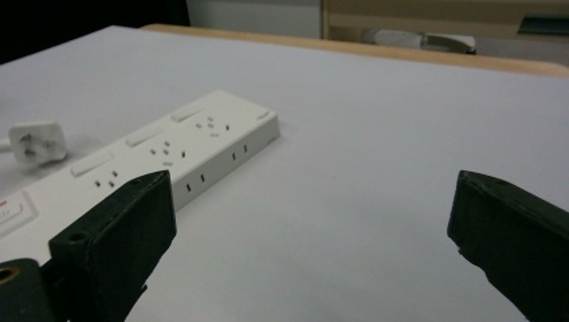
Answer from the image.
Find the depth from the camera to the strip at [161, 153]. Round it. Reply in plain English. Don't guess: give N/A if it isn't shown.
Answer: 22 centimeters or so.
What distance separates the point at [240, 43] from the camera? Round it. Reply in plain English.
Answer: Depth: 48 centimeters.
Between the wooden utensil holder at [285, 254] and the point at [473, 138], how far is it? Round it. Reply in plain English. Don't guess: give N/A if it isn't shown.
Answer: N/A
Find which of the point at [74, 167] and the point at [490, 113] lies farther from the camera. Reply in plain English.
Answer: The point at [490, 113] is further away.
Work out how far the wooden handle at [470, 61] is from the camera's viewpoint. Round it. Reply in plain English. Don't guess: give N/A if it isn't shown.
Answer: N/A
